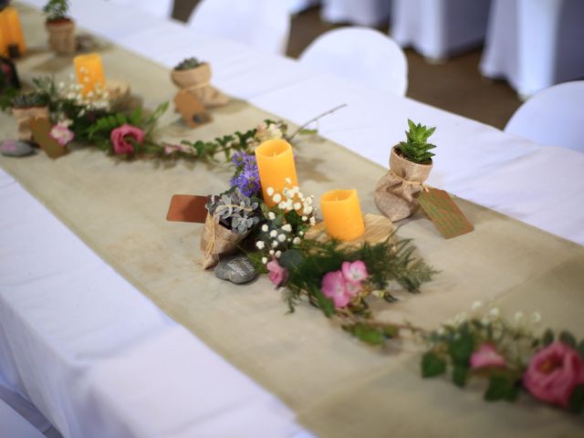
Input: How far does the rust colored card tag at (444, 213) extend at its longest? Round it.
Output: Roughly 0.1 metres
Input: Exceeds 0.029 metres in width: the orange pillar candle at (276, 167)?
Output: Yes
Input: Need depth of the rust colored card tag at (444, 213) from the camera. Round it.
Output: Roughly 1.6 metres
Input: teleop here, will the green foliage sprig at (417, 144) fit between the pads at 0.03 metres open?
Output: No
